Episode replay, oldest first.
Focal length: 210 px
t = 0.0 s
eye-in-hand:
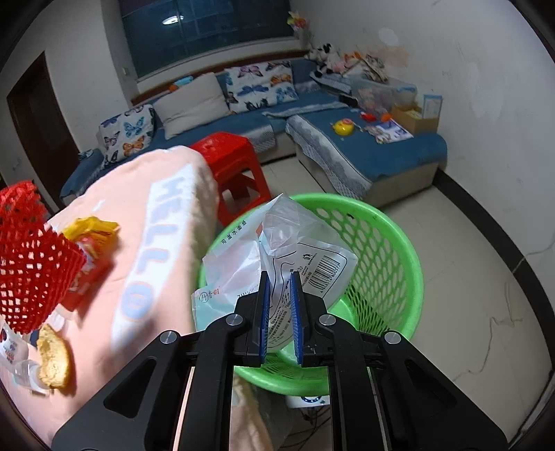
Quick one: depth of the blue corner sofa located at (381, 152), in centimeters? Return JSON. {"value_cm": 89}
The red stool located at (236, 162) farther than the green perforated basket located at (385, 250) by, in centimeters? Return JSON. {"value_cm": 56}
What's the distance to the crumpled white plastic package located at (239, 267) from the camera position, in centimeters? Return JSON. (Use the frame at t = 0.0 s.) {"value_cm": 14}
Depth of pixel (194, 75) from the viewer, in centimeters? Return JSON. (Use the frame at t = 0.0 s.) {"value_cm": 165}
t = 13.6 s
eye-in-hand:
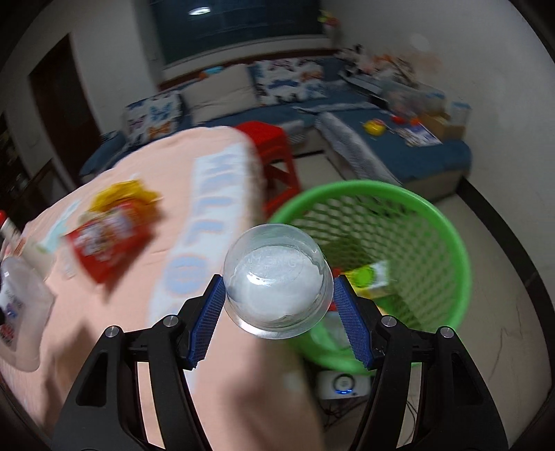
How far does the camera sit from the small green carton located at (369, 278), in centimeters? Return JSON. {"value_cm": 34}
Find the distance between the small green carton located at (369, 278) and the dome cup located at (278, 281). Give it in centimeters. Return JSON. {"value_cm": 30}
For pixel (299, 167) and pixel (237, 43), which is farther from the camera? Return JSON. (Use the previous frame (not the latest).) {"value": "pixel (237, 43)"}
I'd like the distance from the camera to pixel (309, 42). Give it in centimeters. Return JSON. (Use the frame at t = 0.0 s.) {"value_cm": 179}
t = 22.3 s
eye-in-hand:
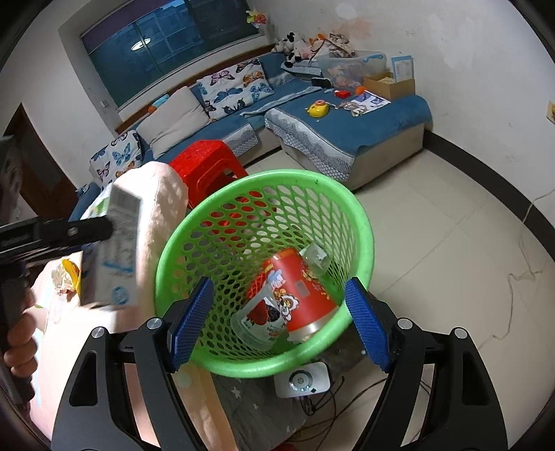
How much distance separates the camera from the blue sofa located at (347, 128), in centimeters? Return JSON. {"value_cm": 87}
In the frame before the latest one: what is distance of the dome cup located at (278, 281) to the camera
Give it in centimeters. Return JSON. {"value_cm": 10}
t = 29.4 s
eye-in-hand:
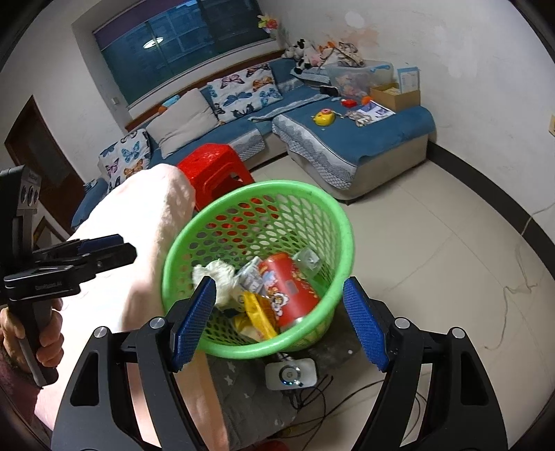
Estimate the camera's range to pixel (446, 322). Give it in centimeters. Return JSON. {"value_cm": 57}
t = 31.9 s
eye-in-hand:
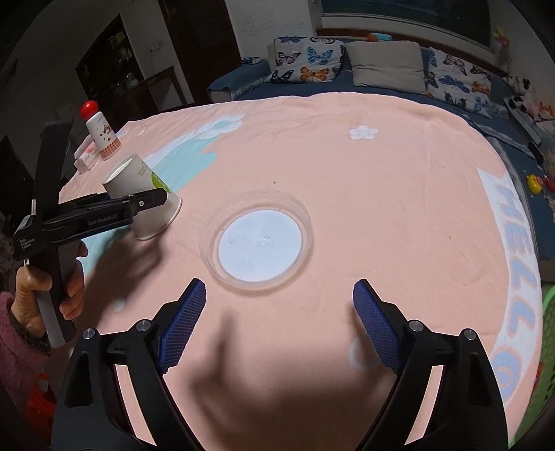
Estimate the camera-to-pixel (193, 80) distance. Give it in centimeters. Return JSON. {"value_cm": 206}
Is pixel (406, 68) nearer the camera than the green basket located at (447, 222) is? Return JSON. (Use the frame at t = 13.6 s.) {"value": false}
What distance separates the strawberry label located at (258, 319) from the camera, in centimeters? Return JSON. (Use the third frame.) {"value_cm": 31}
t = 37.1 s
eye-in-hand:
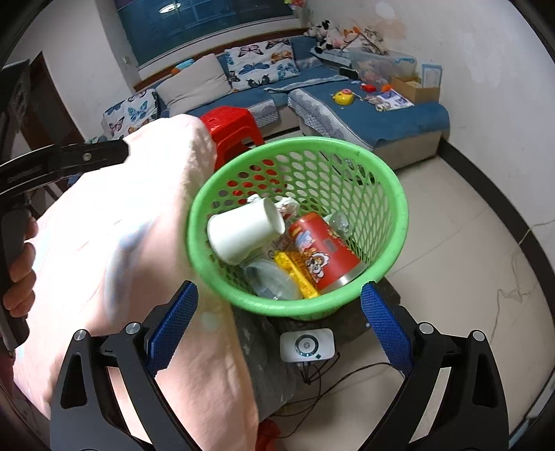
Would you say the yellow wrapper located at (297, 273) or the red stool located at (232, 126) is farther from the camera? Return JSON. {"value": "red stool"}
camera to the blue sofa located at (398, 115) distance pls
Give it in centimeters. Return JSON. {"value_cm": 85}
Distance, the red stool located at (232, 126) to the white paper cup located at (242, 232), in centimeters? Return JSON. {"value_cm": 70}
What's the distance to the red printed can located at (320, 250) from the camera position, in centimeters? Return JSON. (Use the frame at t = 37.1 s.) {"value_cm": 29}
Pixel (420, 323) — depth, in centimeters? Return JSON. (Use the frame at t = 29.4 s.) {"value_cm": 61}
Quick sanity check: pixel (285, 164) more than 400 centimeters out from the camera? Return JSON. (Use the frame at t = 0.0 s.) {"value": false}
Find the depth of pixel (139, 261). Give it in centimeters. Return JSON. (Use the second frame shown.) {"value_cm": 22}
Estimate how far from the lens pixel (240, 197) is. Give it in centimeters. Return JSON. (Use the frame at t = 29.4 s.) {"value_cm": 36}
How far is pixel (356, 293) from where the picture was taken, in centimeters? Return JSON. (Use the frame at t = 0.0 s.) {"value_cm": 38}
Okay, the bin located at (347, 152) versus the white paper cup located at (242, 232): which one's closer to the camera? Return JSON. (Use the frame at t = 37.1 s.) {"value": "white paper cup"}
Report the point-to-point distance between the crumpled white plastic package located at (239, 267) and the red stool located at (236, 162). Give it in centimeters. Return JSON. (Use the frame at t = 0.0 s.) {"value_cm": 77}
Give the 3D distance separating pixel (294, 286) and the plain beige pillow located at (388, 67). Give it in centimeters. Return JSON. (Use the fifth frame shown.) {"value_cm": 174}
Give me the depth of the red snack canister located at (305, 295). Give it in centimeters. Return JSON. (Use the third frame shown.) {"value_cm": 26}
